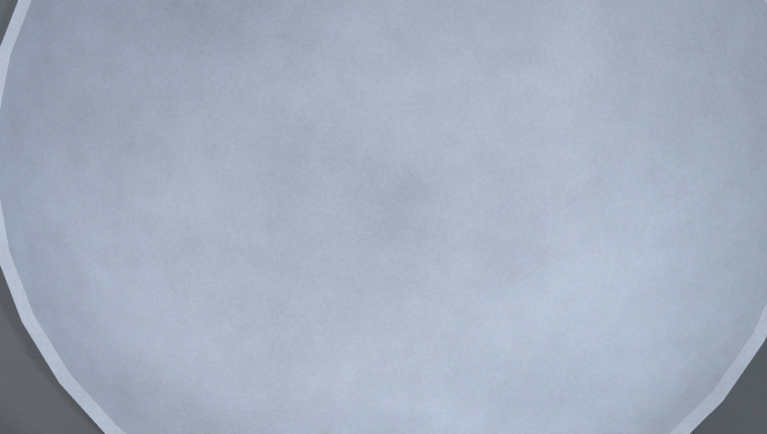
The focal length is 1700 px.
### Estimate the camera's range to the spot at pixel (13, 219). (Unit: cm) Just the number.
39

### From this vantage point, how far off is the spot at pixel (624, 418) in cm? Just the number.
40

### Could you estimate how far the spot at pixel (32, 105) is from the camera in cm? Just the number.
41

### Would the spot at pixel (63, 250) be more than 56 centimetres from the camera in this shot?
no

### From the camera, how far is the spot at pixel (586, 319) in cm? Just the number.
43

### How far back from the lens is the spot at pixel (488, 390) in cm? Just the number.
42

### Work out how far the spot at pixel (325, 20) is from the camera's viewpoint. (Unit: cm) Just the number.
45

